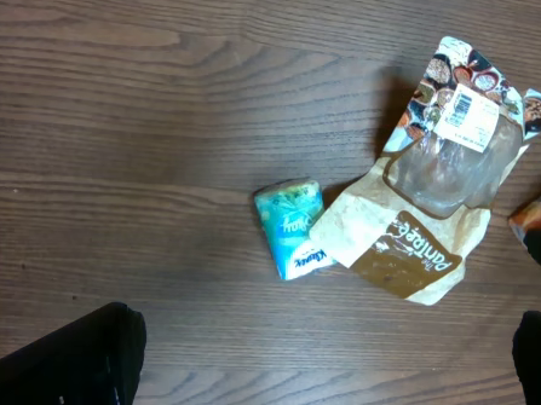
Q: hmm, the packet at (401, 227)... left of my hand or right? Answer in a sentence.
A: For the packet at (401, 227), it's right.
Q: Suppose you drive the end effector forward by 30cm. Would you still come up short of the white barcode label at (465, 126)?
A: no
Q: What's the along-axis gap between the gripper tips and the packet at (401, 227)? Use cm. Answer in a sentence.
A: That'd be 19.0cm.
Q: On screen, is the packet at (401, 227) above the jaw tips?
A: Yes.
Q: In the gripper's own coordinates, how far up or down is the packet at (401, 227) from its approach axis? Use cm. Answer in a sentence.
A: Move the gripper 8.9cm down.
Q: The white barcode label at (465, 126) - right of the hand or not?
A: yes
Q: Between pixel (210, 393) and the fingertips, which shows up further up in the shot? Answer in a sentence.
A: In the shot, the fingertips appear further up.
